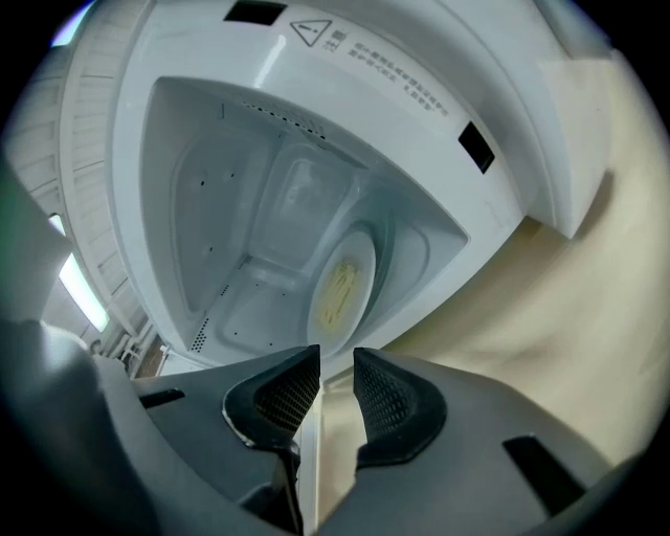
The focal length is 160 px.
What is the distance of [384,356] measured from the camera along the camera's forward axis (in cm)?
8.6

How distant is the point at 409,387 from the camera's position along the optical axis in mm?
56

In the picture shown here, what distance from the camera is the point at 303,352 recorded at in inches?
3.46

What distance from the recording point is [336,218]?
317mm

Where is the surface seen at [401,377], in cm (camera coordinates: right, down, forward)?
(3.1, 5.2, 6.4)

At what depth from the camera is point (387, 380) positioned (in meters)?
0.07

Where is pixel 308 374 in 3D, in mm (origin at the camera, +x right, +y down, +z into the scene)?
(-17, 65, 86)

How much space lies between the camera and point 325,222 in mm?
327

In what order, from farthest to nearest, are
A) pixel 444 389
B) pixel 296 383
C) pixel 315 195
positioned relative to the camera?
pixel 315 195, pixel 296 383, pixel 444 389

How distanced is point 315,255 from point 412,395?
332 millimetres

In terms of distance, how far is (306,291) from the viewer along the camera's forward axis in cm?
36.8

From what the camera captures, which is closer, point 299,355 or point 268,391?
point 268,391

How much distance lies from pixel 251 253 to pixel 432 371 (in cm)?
38.9

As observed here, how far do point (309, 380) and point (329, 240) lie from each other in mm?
281

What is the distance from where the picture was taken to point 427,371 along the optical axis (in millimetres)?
65

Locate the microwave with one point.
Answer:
[345, 64]

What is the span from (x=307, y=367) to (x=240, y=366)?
0.04m

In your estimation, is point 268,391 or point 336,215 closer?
point 268,391
